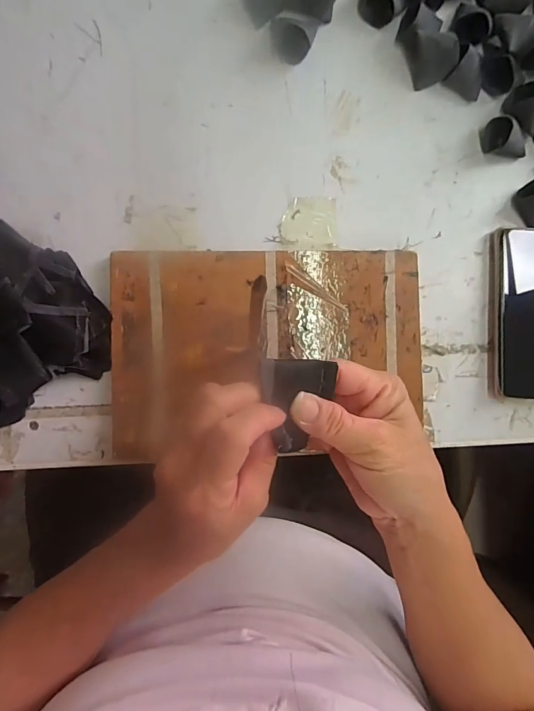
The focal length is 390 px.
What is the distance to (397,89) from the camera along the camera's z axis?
0.379 m

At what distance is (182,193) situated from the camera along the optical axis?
35.4 cm

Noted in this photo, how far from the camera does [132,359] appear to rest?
336 mm

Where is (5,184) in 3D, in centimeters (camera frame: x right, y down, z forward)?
(-23.0, -15.0, 34.4)

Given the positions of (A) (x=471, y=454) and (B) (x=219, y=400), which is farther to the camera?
(A) (x=471, y=454)

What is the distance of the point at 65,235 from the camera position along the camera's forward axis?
34.6 cm

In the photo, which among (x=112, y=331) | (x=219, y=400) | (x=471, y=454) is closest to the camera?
(x=219, y=400)

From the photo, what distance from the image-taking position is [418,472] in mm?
216

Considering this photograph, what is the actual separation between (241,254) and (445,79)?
0.261m

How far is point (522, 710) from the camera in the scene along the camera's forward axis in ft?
0.849

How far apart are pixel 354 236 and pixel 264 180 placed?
9.8cm

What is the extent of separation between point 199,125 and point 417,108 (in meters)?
0.211

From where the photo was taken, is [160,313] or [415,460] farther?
[160,313]

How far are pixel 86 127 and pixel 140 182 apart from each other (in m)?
0.070

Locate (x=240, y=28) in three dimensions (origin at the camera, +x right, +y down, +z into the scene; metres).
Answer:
(-0.024, -0.306, 0.366)

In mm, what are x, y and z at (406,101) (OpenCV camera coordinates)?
(135, -246, 379)

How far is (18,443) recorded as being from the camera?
0.337 m

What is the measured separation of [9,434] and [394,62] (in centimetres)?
49.5

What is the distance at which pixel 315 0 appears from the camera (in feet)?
1.178

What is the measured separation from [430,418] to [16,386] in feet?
1.198

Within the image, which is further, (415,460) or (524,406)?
(524,406)

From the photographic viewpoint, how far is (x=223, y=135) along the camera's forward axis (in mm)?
359

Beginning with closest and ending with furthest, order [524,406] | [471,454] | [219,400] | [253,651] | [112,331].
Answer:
[219,400]
[253,651]
[112,331]
[524,406]
[471,454]
